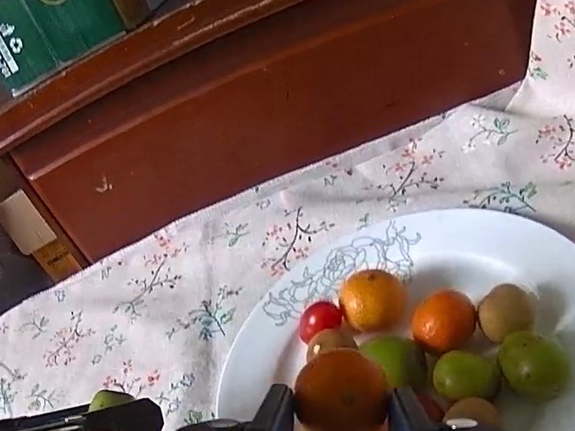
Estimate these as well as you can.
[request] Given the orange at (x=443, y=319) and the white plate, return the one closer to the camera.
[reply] The orange
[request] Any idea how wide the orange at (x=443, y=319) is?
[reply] 3.0 centimeters
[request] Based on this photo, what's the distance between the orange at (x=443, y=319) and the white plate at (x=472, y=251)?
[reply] 6.7 centimeters
